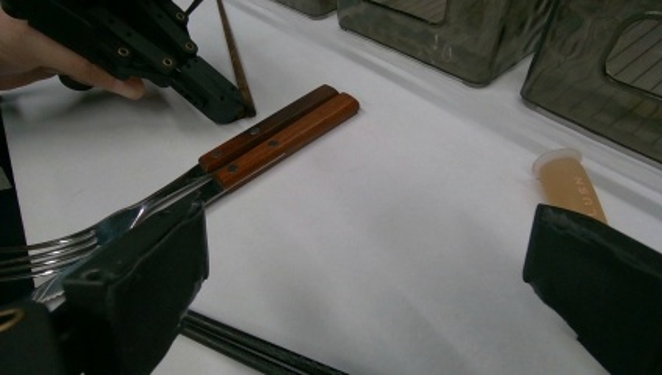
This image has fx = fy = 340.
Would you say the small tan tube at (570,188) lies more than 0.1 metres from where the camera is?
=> Yes
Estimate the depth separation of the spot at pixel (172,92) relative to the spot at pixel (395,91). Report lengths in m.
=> 0.036 metres
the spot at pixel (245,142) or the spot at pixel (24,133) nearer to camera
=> The spot at pixel (245,142)
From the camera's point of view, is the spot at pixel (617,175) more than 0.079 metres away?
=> Yes
